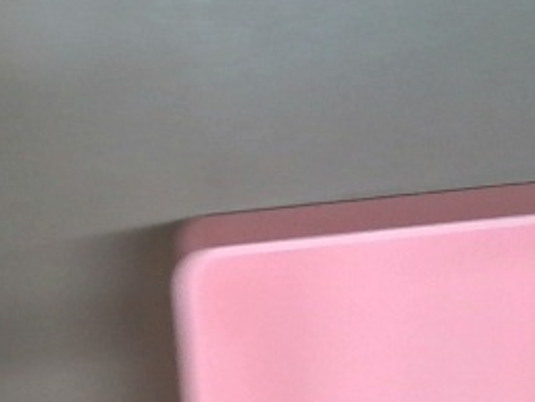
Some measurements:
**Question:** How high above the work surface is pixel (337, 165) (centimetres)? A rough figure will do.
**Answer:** 0 centimeters.

